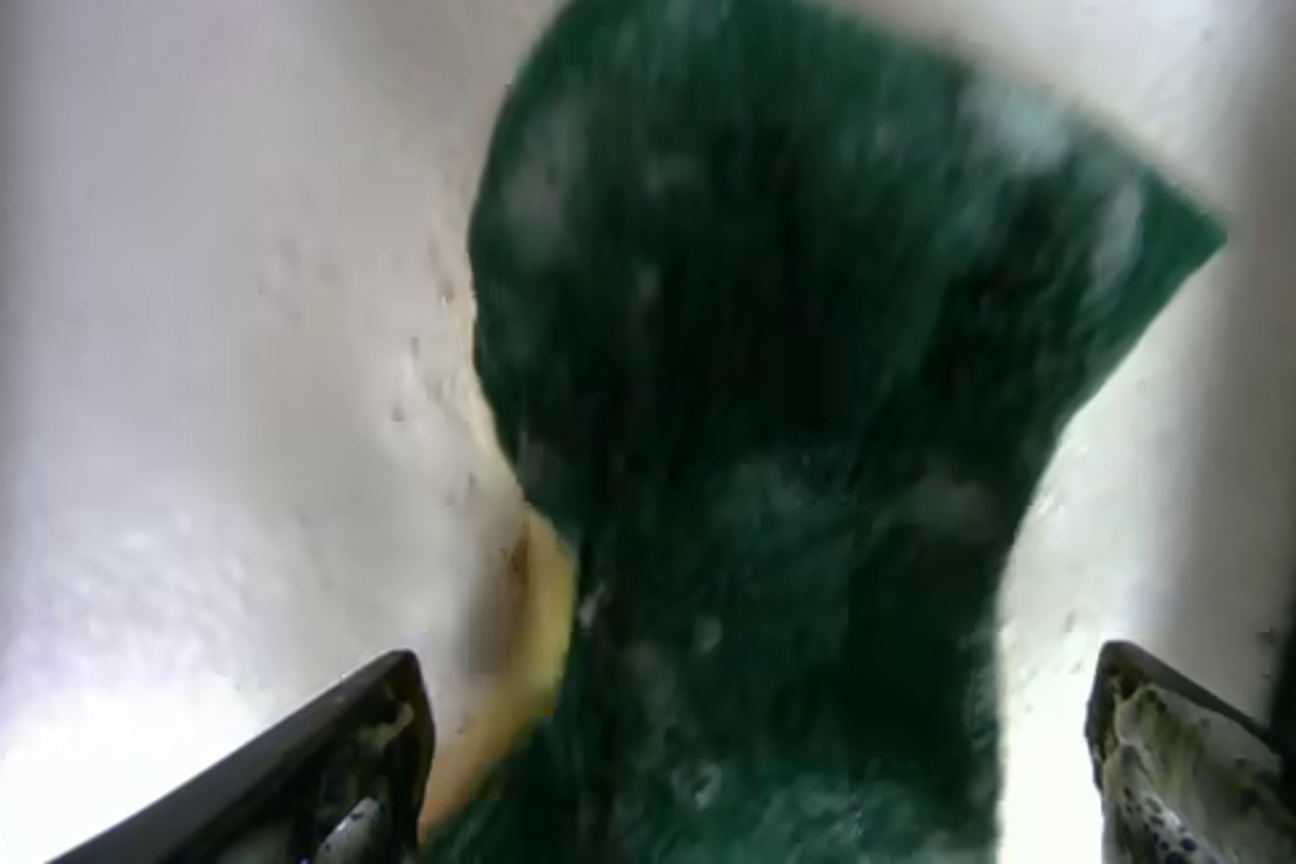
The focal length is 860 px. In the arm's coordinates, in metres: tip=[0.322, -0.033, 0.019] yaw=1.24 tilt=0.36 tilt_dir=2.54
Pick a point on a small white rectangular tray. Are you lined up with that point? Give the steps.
Small white rectangular tray: at (156, 391)
Spot straight below the gripper: (746, 642)
Offset right in the image ≈ -0.067 m
Offset up in the image ≈ 0.033 m
Image right, in the arm's axes = (cos(yaw), sin(yaw)) = (cos(1.24), sin(1.24)) = (0.325, 0.946)
Image up, in the arm's axes = (-sin(yaw), cos(yaw)) = (-0.946, 0.325)
Move = offset right · image right + offset up · image up = -0.067 · (0.325, 0.946) + 0.033 · (-0.946, 0.325) = (-0.053, -0.053) m
Target = tip + move = (0.322, -0.033) + (-0.053, -0.053) = (0.269, -0.086) m
Distance to move = √((-0.053)² + (-0.053)²) = 0.075 m
Lined up (within 0.02 m)? 0.075 ≥ 0.02, so no
